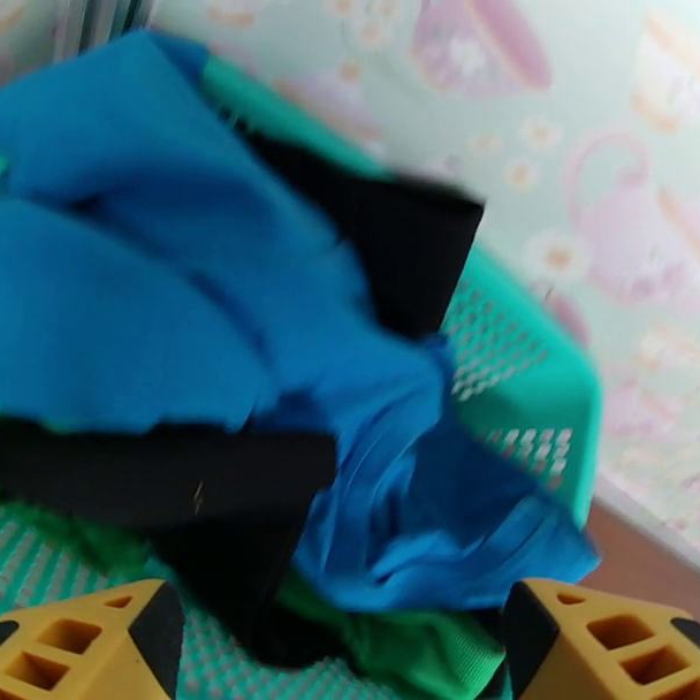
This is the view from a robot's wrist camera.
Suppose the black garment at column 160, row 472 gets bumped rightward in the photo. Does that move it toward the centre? yes
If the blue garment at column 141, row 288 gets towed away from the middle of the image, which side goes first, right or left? left
